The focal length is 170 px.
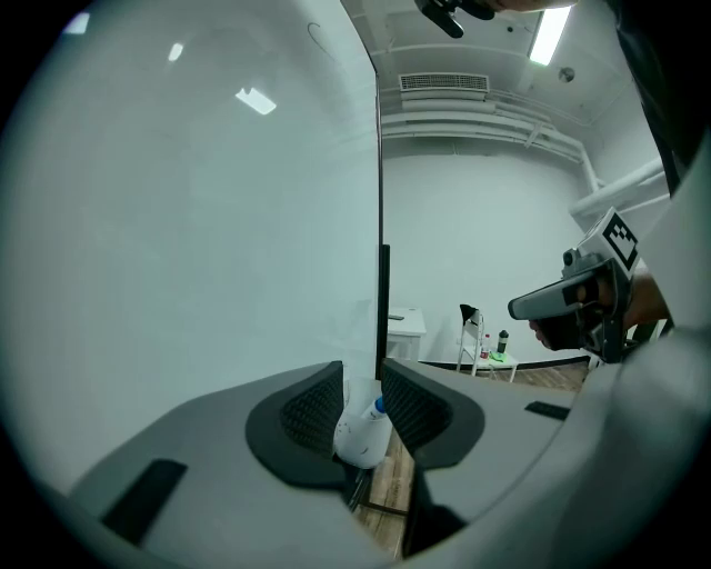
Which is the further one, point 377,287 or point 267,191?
point 377,287

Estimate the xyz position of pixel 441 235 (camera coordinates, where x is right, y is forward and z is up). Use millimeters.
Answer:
(955, 1749, 527)

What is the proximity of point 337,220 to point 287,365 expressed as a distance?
0.507 ft

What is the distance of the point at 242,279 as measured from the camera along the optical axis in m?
0.087

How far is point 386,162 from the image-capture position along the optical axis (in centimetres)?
194.8

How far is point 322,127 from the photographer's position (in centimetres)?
14.1

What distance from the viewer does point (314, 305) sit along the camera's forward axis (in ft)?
0.507

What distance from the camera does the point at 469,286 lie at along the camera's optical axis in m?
1.660

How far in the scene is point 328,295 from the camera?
17.6cm

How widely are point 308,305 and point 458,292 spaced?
1941 millimetres

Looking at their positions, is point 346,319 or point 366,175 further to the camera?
point 366,175

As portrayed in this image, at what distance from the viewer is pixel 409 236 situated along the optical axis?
185.8 centimetres

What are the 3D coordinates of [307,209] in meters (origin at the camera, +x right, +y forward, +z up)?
(-0.044, 0.137, 0.063)

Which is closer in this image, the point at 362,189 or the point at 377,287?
the point at 362,189

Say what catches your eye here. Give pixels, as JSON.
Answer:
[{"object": "cup", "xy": [359, 436]}]

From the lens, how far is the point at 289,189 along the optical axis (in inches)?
4.52

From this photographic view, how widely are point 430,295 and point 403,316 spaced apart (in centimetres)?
61.7

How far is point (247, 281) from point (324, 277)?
0.281 ft
